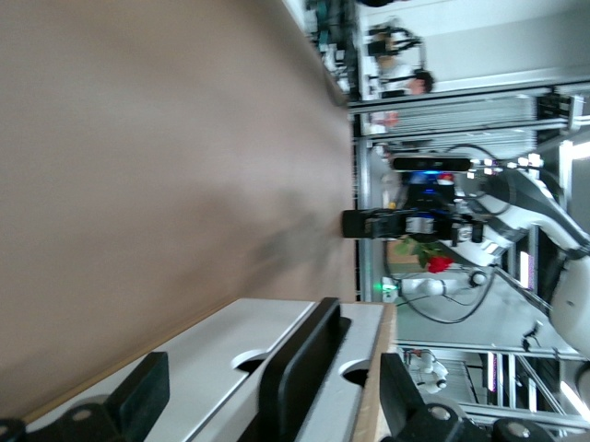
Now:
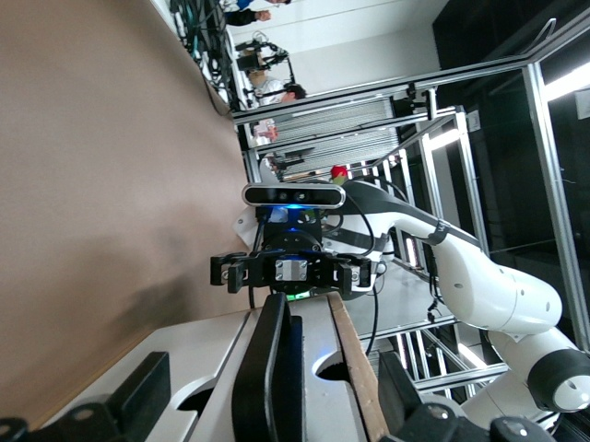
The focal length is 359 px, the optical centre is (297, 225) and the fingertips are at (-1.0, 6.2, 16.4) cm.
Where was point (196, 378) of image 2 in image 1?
[253, 349]
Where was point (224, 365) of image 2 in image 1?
[277, 344]
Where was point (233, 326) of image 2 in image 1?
[296, 313]
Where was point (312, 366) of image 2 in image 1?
[341, 365]
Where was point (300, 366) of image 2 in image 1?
[331, 362]
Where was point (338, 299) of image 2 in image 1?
[392, 312]
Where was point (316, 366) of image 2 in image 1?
[345, 366]
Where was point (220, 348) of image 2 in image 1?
[279, 330]
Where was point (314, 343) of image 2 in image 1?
[352, 347]
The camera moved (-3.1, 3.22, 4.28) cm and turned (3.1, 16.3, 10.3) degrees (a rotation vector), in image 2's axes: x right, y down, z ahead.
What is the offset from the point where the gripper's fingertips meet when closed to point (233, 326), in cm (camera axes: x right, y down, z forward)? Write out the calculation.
Match in image 1: (296, 313)
Lens distortion: small
Without the rotation = (296, 313) rotated by (-3.1, -16.3, -10.3) degrees = (210, 346)
Shift in x = 210 - 233 = -23 px
Pixels from centre = 210 - 297 = -87 px
Depth = (focal length * move right - pixels from centre * move ahead) / shift = (359 * (-3.1) - (-87) * 4.28) / (-23) = (-1112.9 - (-372.36)) / (-23) = -740.54 / (-23) = 32.2 cm
Right of the camera = (x - centre x) * depth / focal length = (233 - 297) * 32.2 / 359 = -5.7 cm
Down from the camera = (y - centre y) * depth / focal length = (326 - 225) * 32.2 / 359 = 9.1 cm
From the fingertips = (right, down, depth) - fingertips = (-5.7, 9.1, 32.2) - (-1.0, 6.2, 16.4) = (-4.7, 2.9, 15.8) cm
If I closed now, would that point be between the fingertips? no
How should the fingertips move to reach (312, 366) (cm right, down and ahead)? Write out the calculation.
Match in image 1: (341, 365)
Lens distortion: small
Without the rotation = (341, 365) rotated by (-3.1, -16.3, -10.3) degrees = (265, 386)
Shift in x = 265 - 312 = -47 px
Pixels from centre = 265 - 297 = -32 px
Depth = (focal length * move right - pixels from centre * move ahead) / shift = (359 * (-3.1) - (-32) * 4.28) / (-47) = (-1112.9 - (-136.96)) / (-47) = -975.94 / (-47) = 20.8 cm
Right of the camera = (x - centre x) * depth / focal length = (312 - 297) * 20.8 / 359 = 0.9 cm
Down from the camera = (y - centre y) * depth / focal length = (366 - 225) * 20.8 / 359 = 8.2 cm
From the fingertips = (right, down, depth) - fingertips = (0.9, 8.2, 20.8) - (-1.0, 6.2, 16.4) = (1.9, 2.0, 4.4) cm
If I closed now, would that point be between the fingertips? no
